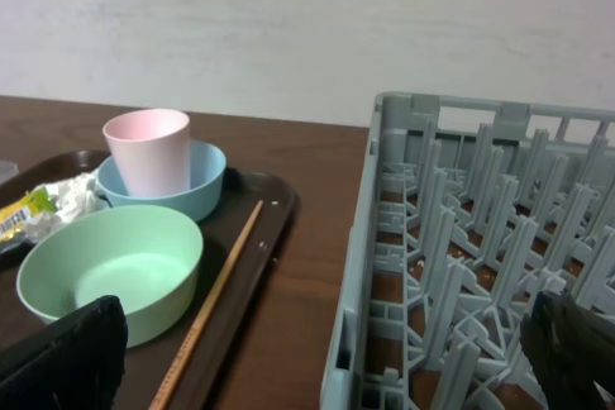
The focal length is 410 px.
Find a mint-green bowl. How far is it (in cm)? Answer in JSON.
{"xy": [124, 253], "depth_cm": 33.7}
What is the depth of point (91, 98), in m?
0.670
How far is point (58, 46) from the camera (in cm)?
63.4
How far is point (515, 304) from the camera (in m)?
0.298
